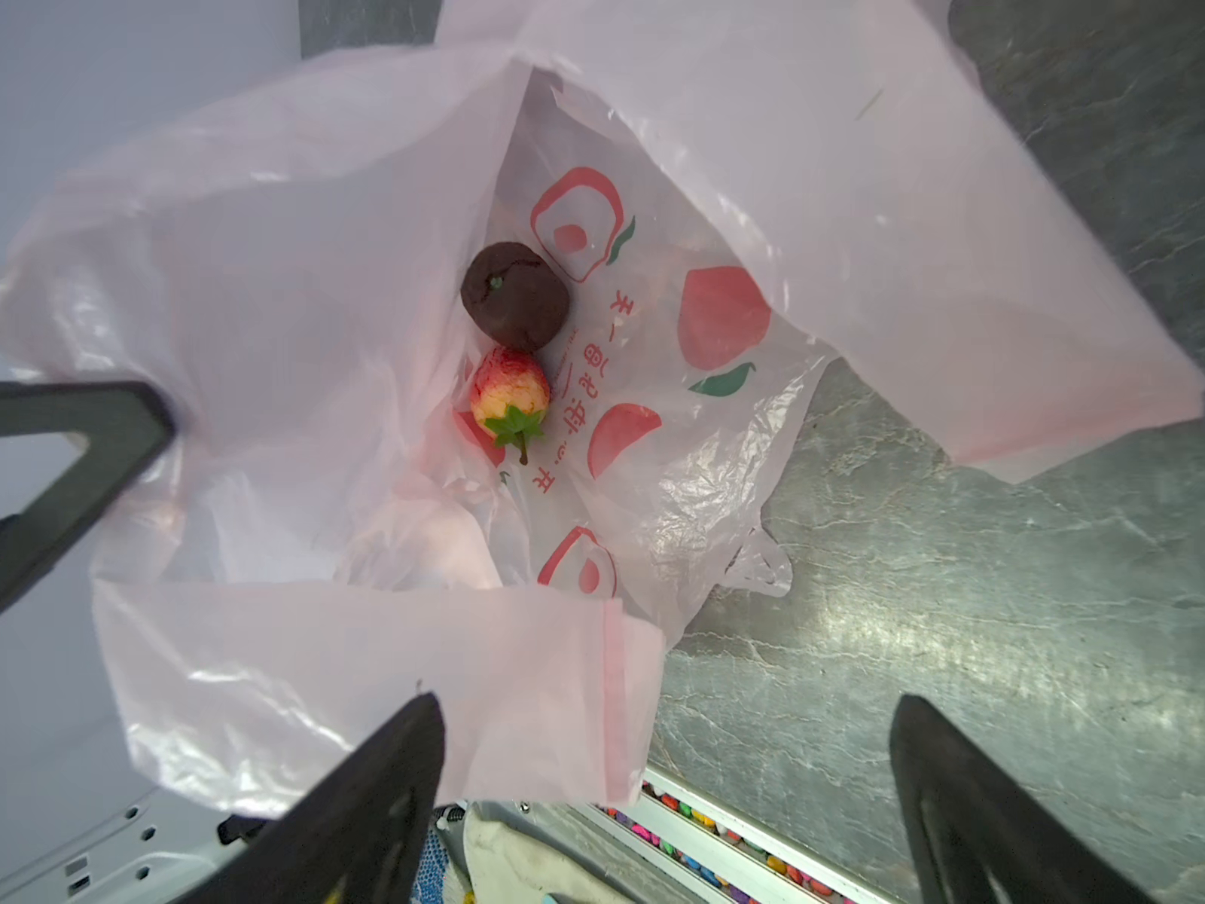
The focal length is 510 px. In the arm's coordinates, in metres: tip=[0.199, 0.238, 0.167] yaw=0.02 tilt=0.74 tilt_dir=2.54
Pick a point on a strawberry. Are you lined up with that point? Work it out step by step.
Strawberry: pixel (510, 395)
Spot straight below the gripper: (880, 548)
Error right in the image ≈ -0.205 m
Error up in the image ≈ 0.063 m
Image right, in the arm's axes = (cos(yaw), sin(yaw)) = (cos(0.02), sin(0.02)) = (1.000, 0.020)
Image up, in the arm's axes = (-sin(yaw), cos(yaw)) = (-0.020, 1.000)
Move = error right * image right + error up * image up = -0.205 * (1.000, 0.020) + 0.063 * (-0.020, 1.000) = (-0.206, 0.059) m
New position = tip + move = (0.199, 0.238) + (-0.206, 0.059) = (-0.007, 0.297) m
Length of the move = sqrt((-0.206)^2 + 0.059^2) = 0.214 m
Lined up (within 0.02 m)? 0.214 >= 0.02, so no
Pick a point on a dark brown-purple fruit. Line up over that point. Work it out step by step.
Dark brown-purple fruit: pixel (515, 294)
Spot straight below the gripper: (880, 548)
Error right in the image ≈ -0.193 m
Error up in the image ≈ 0.117 m
Image right, in the arm's axes = (cos(yaw), sin(yaw)) = (cos(0.02), sin(0.02)) = (1.000, 0.020)
Image up, in the arm's axes = (-sin(yaw), cos(yaw)) = (-0.020, 1.000)
Move = error right * image right + error up * image up = -0.193 * (1.000, 0.020) + 0.117 * (-0.020, 1.000) = (-0.195, 0.113) m
New position = tip + move = (0.199, 0.238) + (-0.195, 0.113) = (0.004, 0.351) m
Length of the move = sqrt((-0.195)^2 + 0.113^2) = 0.225 m
Lined up before the move (within 0.02 m)? 0.225 >= 0.02, so no
